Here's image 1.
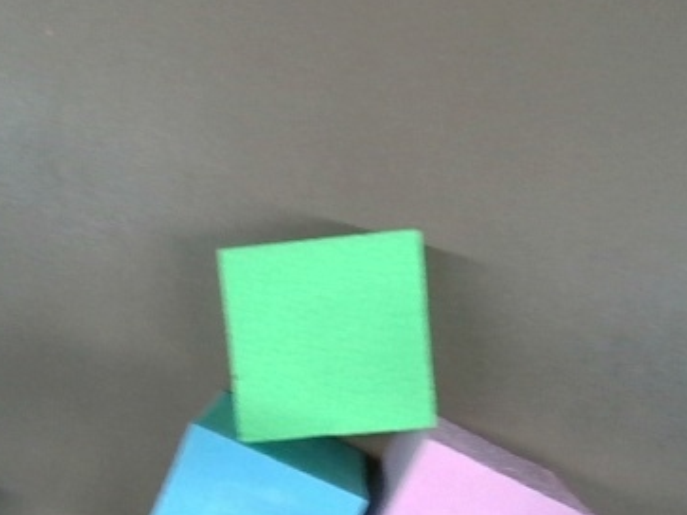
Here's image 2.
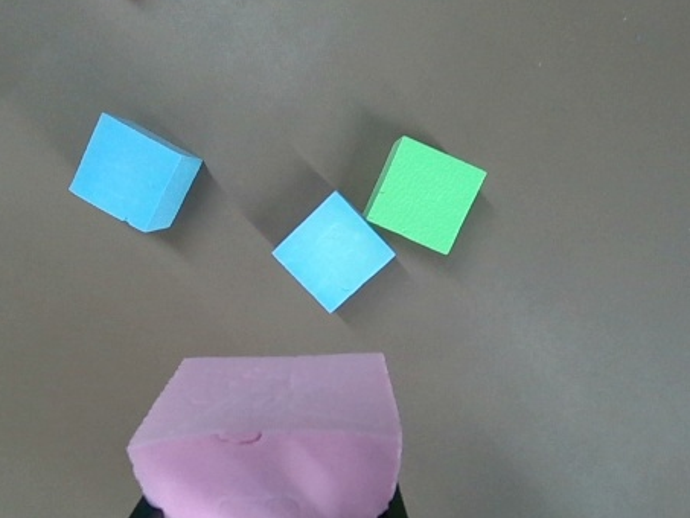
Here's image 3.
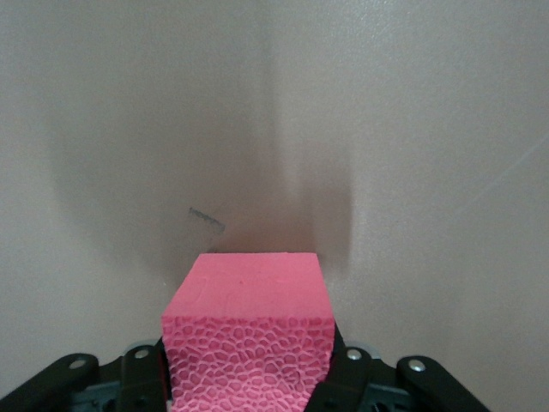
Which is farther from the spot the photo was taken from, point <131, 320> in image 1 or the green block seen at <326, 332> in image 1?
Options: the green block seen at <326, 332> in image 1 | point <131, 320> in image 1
point <131, 320> in image 1
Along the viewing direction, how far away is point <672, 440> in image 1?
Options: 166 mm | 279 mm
279 mm
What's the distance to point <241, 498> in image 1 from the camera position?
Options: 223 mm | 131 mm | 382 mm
223 mm
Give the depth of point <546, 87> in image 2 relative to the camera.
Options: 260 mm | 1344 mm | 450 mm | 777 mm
450 mm
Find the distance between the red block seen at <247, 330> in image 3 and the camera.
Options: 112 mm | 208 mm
112 mm
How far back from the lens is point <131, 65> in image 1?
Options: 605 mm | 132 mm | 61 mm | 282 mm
282 mm
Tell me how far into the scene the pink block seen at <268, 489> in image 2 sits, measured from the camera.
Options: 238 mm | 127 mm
127 mm
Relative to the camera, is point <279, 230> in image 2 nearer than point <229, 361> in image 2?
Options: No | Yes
No
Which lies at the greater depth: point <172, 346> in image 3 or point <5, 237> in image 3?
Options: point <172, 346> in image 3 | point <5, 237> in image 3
point <5, 237> in image 3
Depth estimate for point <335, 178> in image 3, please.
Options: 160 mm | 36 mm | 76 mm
160 mm
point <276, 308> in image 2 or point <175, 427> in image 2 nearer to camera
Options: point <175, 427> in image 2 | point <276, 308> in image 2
point <175, 427> in image 2
